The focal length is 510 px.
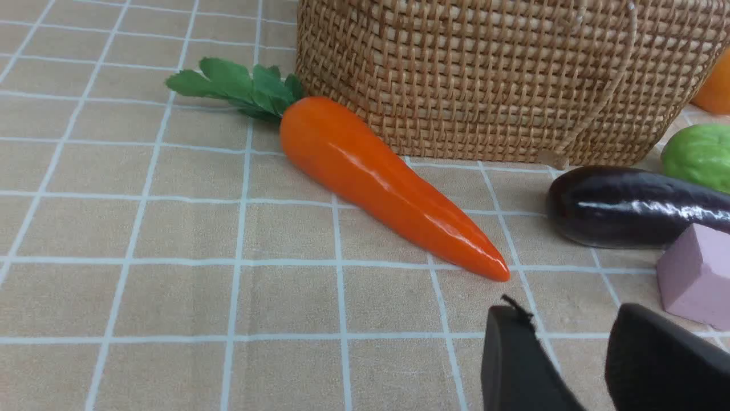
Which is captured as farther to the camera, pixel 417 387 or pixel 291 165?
pixel 291 165

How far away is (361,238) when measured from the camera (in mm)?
272

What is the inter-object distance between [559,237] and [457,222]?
81mm

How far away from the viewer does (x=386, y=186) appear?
0.869ft

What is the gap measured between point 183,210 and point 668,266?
0.825 ft

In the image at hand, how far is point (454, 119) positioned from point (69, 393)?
22.2cm

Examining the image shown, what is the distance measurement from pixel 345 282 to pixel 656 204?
16.3cm

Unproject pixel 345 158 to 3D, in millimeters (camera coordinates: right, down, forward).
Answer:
(-12, -28, 271)

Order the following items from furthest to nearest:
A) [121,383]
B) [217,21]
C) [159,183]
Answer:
[217,21]
[159,183]
[121,383]

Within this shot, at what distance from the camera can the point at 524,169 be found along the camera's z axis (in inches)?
13.27

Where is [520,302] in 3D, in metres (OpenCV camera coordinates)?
(0.077, 0.046, 0.262)

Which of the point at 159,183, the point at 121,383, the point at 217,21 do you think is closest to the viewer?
the point at 121,383

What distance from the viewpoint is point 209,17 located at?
16.09 inches

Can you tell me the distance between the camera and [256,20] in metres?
0.420

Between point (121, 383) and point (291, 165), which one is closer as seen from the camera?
point (121, 383)

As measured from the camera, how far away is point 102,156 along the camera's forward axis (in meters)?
0.278

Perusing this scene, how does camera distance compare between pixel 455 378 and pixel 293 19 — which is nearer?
pixel 455 378

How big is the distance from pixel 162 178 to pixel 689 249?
0.270 meters

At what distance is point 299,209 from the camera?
0.278m

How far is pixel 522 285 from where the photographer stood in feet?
0.888

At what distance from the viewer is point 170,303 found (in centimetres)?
22.4

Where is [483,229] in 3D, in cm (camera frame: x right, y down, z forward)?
(6.5, 1.0, 29.4)

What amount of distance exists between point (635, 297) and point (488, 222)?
0.283 ft
